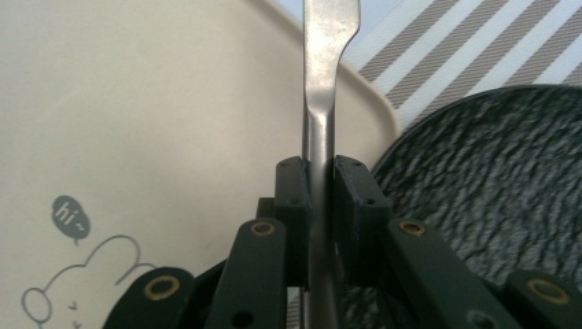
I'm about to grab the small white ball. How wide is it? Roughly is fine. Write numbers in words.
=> no small white ball visible
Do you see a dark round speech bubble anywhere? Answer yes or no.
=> yes
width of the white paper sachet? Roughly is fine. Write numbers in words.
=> white paper sachet not found
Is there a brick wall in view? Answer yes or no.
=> no
